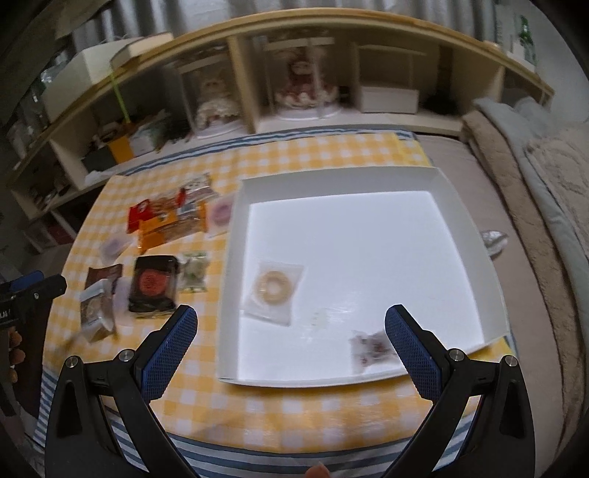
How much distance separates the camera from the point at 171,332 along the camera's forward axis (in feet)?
0.261

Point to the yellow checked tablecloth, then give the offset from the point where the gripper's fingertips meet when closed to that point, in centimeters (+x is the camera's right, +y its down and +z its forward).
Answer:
(302, 158), offset (2.1, -18.3, 26.1)

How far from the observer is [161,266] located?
0.265m

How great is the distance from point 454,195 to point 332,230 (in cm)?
18.7

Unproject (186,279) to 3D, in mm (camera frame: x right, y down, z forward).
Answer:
(-138, 53, 279)

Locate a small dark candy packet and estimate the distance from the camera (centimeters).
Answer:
[370,348], 20.7 centimeters

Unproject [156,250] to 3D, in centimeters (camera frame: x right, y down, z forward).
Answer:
(-21.1, 1.7, 31.4)

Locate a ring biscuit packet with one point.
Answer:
[274, 287]

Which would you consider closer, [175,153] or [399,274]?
[399,274]

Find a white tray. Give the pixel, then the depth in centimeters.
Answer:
[236, 279], 25.6 centimeters

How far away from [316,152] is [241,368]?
0.363 metres

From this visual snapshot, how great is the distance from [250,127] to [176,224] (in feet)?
0.928

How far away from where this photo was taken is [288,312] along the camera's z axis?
9.57 inches

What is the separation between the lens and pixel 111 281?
0.277 m

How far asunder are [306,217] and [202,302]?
18.1 cm

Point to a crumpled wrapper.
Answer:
(493,239)

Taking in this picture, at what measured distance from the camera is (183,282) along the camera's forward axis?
0.911 ft

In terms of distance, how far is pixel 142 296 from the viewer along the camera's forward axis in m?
0.242

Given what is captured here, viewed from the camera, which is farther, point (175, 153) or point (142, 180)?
point (175, 153)

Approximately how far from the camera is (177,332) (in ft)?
0.273

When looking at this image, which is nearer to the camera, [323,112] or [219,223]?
[219,223]

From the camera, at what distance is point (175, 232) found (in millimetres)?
319
